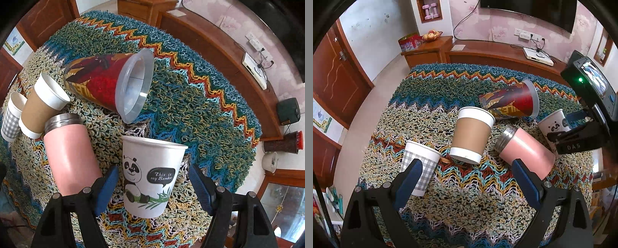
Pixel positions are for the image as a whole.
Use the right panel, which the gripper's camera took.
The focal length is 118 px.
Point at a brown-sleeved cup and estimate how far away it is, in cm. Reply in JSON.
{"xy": [471, 135], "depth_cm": 17.9}
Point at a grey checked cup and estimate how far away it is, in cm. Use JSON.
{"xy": [429, 168], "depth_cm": 17.6}
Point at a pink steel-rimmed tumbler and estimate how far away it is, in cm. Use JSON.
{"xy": [526, 150], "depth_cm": 16.1}
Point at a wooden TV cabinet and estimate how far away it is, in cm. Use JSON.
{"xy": [494, 51], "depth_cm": 98.4}
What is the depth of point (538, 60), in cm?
87.8
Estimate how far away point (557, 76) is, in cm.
86.5
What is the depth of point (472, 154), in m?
0.17
